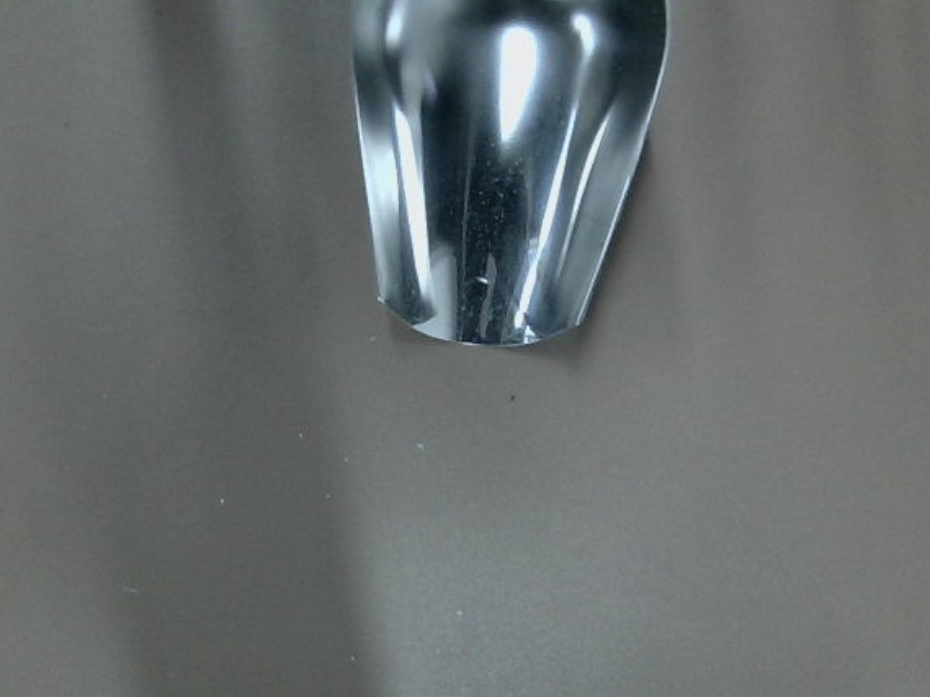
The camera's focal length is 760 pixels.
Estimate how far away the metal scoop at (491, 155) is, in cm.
25.4
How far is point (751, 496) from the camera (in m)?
0.28
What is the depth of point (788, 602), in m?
0.28
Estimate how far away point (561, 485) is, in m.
0.28
